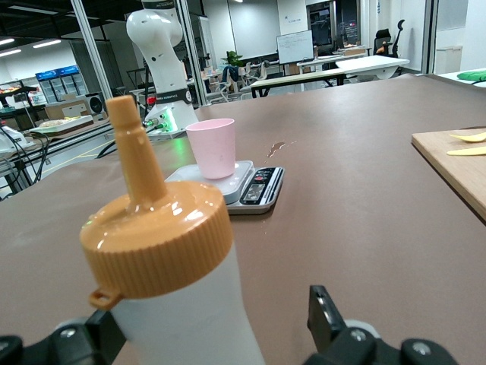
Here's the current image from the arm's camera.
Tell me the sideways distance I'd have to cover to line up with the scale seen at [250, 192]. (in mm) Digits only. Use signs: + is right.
23

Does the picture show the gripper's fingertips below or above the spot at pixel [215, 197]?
below

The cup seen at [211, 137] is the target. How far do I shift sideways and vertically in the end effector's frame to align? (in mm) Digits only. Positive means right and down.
[-35, -96]

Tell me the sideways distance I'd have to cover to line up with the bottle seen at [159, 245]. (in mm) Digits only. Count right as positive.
-14

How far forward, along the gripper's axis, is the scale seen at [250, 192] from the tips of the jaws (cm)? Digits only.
28.2

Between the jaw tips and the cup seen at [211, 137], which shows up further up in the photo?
the cup seen at [211, 137]

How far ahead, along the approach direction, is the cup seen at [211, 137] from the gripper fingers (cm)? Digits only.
28.0

